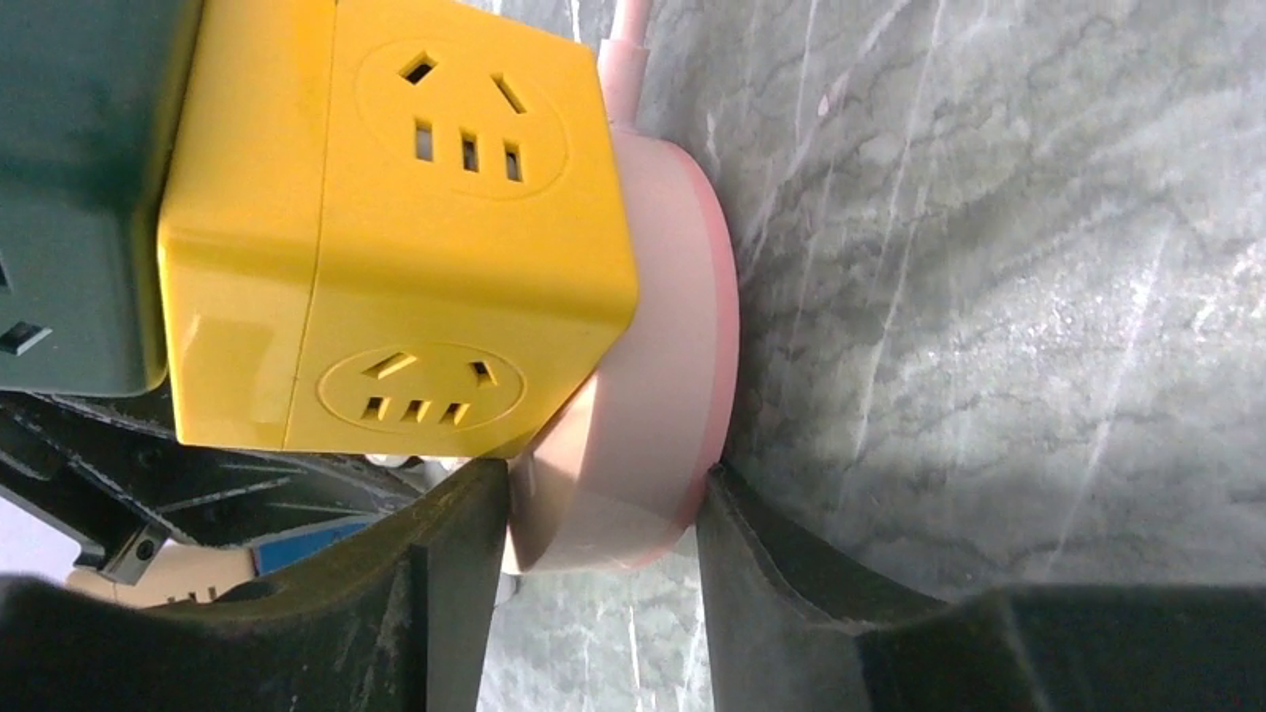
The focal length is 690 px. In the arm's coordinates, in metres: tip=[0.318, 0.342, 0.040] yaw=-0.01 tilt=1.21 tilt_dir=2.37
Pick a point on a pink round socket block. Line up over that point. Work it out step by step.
Pink round socket block: at (611, 467)
Going straight down, the gripper lands at: (692, 449)
Gap right in the picture ≈ 0.025 m (measured in the arm's xy plane; from this camera angle, the point appears left of the landing spot)
Gap up in the picture ≈ 0.007 m (measured in the arm's xy plane; from this camera angle, the point appears below the landing spot)
Picture right, in the arm's axes = (cos(yaw), sin(yaw)) = (cos(-0.01), sin(-0.01)) = (1.000, -0.010)
Picture up, in the arm's axes = (-sin(yaw), cos(yaw)) = (0.010, 1.000)
Move = gap right × picture right + gap up × picture up = 0.025 × (1.000, -0.010) + 0.007 × (0.010, 1.000) = (0.025, 0.007) m
New position = tip + move = (0.318, 0.342) + (0.025, 0.007) = (0.343, 0.349) m
Distance to move = √(0.025² + 0.007²) = 0.026 m
Already lined up (within 0.02 m)? 0.026 ≥ 0.02, so no
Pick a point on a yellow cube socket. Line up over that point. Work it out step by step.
Yellow cube socket: at (397, 249)
Going straight down, the gripper lands at: (692, 449)
Gap right in the picture ≈ 0.037 m (measured in the arm's xy plane; from this camera angle, the point appears left of the landing spot)
Gap up in the picture ≈ 0.045 m
Picture right, in the arm's axes = (cos(yaw), sin(yaw)) = (cos(-0.01), sin(-0.01)) = (1.000, -0.010)
Picture up, in the arm's axes = (-sin(yaw), cos(yaw)) = (0.010, 1.000)
Move = gap right × picture right + gap up × picture up = 0.037 × (1.000, -0.010) + 0.045 × (0.010, 1.000) = (0.037, 0.045) m
New position = tip + move = (0.318, 0.342) + (0.037, 0.045) = (0.355, 0.387) m
Distance to move = √(0.037² + 0.045²) = 0.058 m
Already lined up (within 0.02 m)? 0.058 ≥ 0.02, so no
